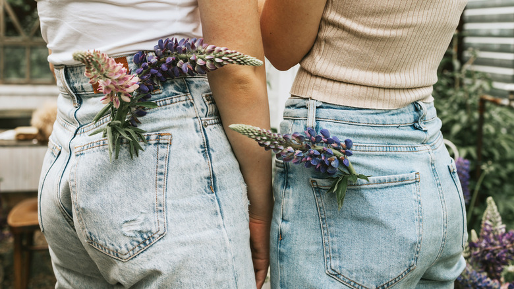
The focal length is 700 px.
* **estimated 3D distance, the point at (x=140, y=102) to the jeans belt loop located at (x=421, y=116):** 477 millimeters.
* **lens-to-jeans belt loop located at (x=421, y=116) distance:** 1196 millimeters.
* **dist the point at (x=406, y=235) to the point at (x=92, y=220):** 508 millimeters.
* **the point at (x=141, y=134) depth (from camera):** 1103 millimeters.
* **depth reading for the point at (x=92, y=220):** 1091 millimeters.
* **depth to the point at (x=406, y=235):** 1147 millimeters.
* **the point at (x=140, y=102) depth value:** 1110 millimeters.
